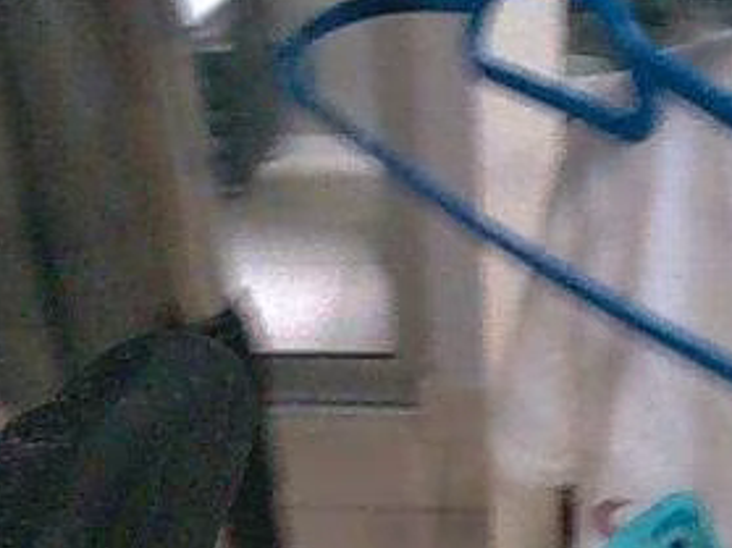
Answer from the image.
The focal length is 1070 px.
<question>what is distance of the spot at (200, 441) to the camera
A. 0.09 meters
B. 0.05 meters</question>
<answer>A. 0.09 meters</answer>
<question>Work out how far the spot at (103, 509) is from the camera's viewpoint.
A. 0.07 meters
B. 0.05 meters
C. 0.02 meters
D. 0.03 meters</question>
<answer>A. 0.07 meters</answer>
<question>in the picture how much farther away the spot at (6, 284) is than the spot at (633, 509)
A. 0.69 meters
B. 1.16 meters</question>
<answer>A. 0.69 meters</answer>
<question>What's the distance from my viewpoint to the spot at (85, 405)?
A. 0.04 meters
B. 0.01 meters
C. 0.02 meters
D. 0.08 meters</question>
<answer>D. 0.08 meters</answer>
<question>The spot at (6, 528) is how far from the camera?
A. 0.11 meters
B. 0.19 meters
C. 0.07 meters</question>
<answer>C. 0.07 meters</answer>
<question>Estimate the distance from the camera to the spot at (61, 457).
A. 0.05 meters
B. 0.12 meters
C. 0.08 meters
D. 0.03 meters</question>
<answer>C. 0.08 meters</answer>
